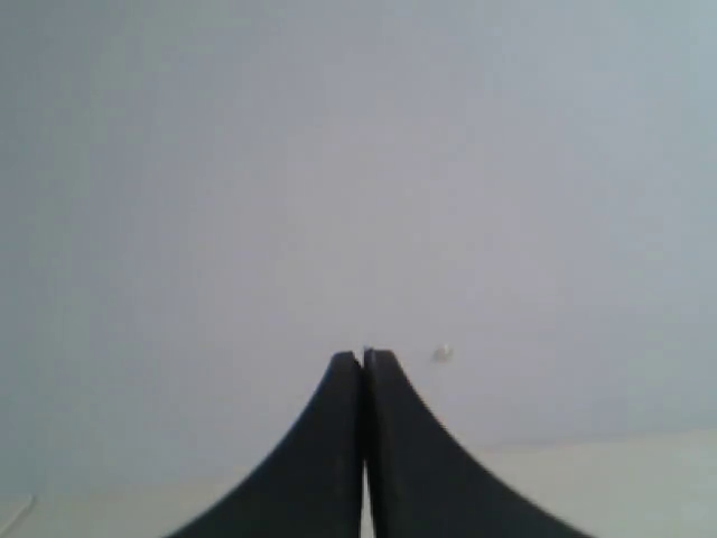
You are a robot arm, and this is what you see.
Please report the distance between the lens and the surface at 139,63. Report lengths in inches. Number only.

25

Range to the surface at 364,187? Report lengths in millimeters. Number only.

670

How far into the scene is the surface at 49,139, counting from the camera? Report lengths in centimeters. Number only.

65

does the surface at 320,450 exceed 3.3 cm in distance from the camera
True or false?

True.

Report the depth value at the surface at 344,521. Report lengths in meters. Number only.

0.06

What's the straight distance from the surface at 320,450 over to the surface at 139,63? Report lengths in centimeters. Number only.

65

